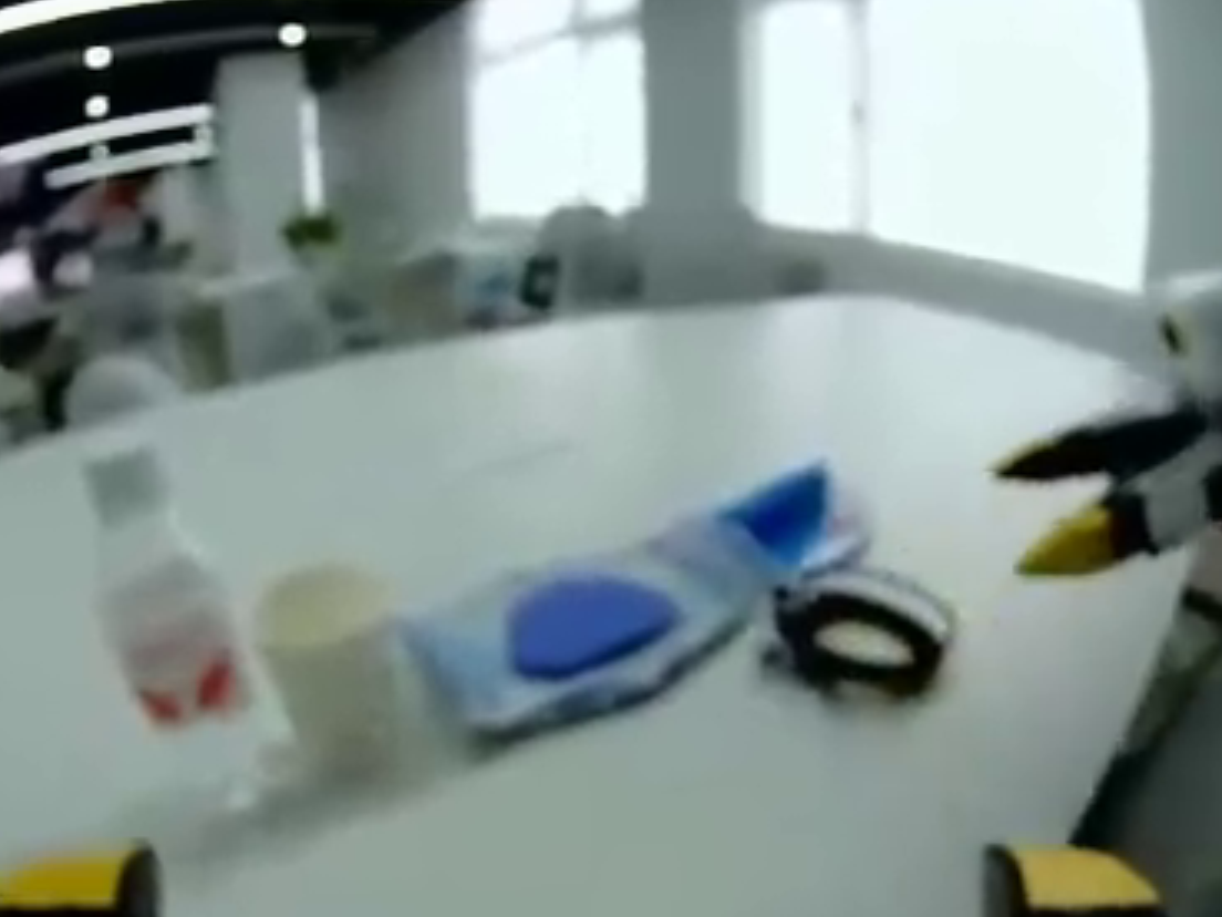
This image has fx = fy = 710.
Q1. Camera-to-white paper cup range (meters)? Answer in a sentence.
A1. It's 0.310 m away.

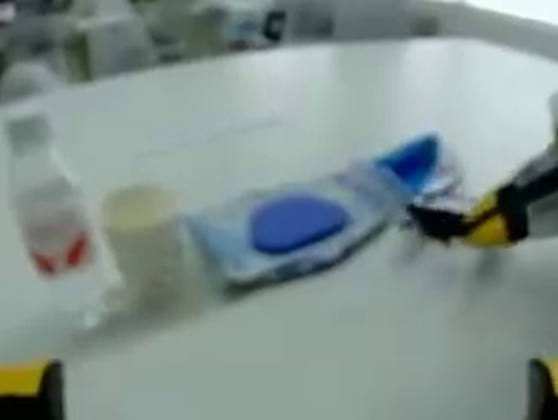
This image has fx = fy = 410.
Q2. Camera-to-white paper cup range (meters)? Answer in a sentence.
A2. It's 0.308 m away.

